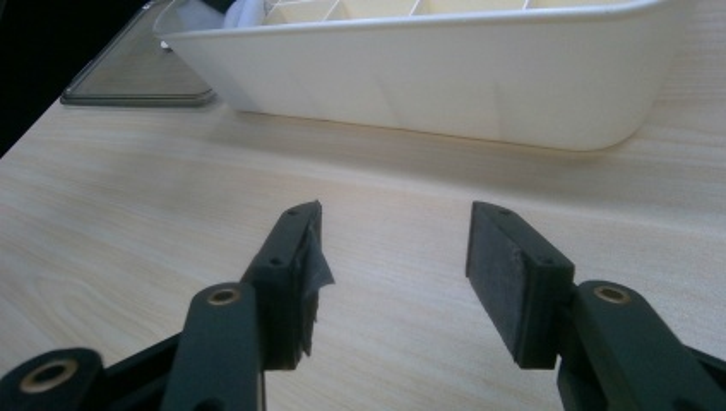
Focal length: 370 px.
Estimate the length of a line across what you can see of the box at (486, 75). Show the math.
Actual size ≈ 25.4 cm
Opposite edges: (201, 75), (663, 75)
Size in the image = 663 - 201 = 462 px
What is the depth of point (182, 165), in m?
0.282
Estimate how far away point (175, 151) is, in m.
0.295
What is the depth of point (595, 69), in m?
0.127
